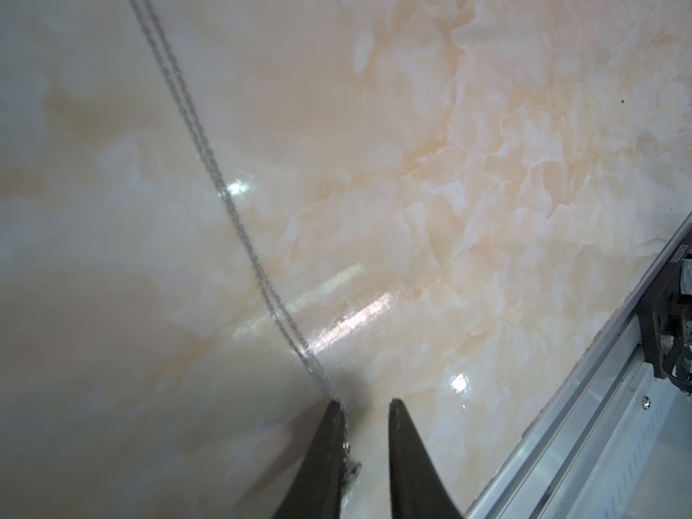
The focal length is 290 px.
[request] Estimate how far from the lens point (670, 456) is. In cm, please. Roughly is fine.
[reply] 26 cm
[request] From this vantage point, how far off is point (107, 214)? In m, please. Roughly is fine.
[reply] 0.07 m
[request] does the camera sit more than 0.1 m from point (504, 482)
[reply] Yep
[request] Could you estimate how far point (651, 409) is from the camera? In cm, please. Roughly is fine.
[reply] 23 cm
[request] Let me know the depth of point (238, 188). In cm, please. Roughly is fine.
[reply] 9 cm
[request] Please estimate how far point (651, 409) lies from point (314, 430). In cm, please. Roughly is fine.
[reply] 31 cm
